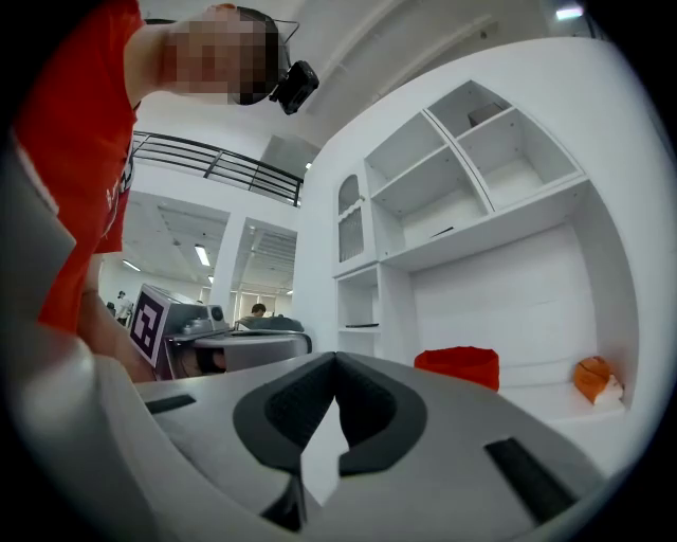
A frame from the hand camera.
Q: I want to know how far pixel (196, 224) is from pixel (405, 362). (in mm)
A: About 3336 mm apart.
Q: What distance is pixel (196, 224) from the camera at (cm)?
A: Approximately 213.3 cm.
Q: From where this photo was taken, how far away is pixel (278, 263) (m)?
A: Its depth is about 3.552 m.
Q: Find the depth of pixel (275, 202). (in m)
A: About 2.185 m from the camera.
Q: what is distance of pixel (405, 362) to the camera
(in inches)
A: Around 20.8 in.
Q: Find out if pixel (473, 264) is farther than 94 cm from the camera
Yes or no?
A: No.
